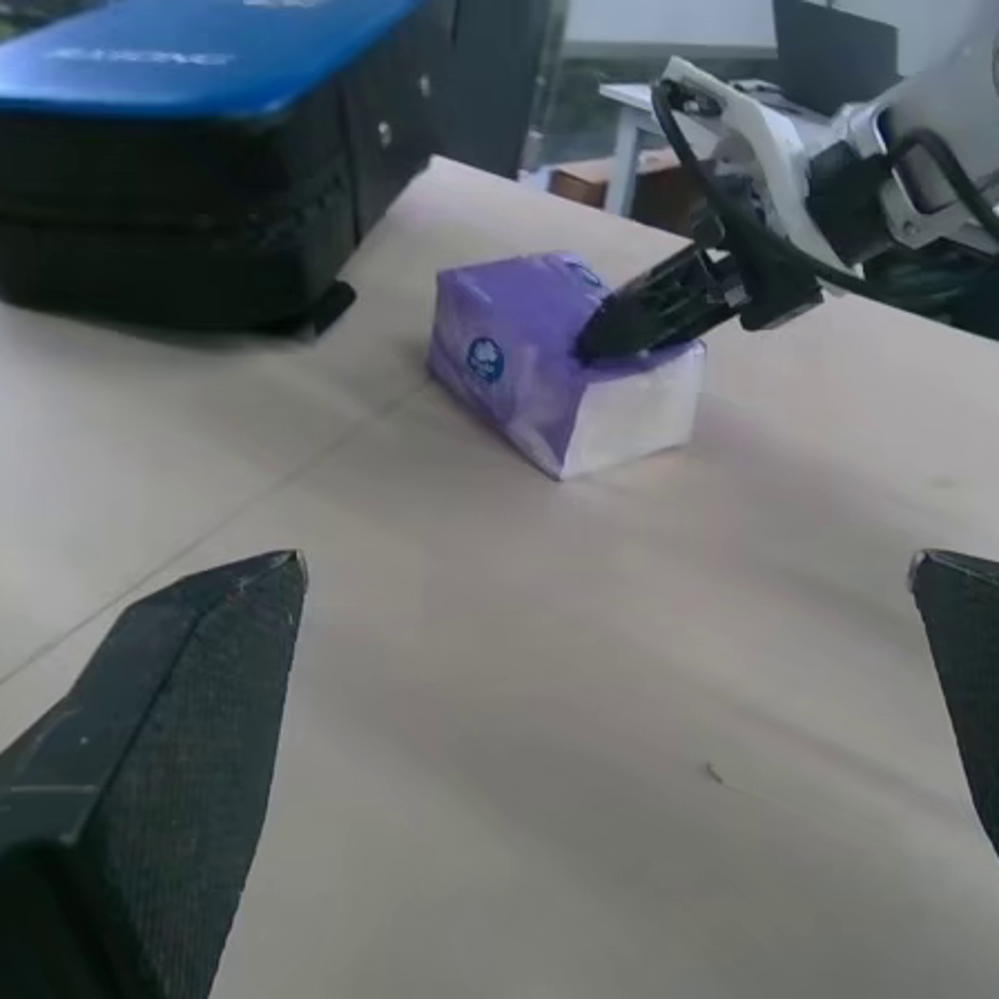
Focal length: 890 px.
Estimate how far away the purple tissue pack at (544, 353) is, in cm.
42.2
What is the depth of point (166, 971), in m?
0.065
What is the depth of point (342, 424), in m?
0.406
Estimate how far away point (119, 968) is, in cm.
6.1
